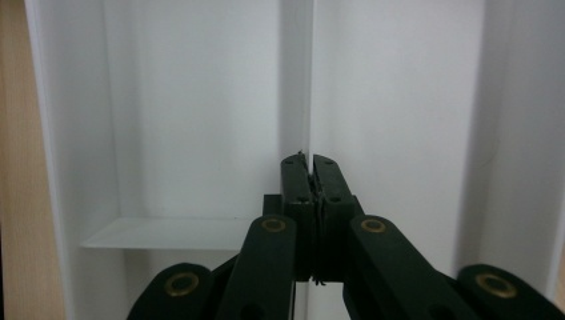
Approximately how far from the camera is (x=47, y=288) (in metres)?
0.252

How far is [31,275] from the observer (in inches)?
9.93

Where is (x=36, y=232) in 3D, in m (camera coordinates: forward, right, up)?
(0.258, -0.220, -0.066)

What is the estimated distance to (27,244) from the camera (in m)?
0.255

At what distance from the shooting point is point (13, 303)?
0.247 metres

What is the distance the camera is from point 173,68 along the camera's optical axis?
0.639 feet

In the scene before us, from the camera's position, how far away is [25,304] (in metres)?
0.248

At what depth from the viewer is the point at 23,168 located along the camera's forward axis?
26.5 cm

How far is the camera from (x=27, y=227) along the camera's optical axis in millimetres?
258

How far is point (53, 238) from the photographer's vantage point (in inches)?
10.21
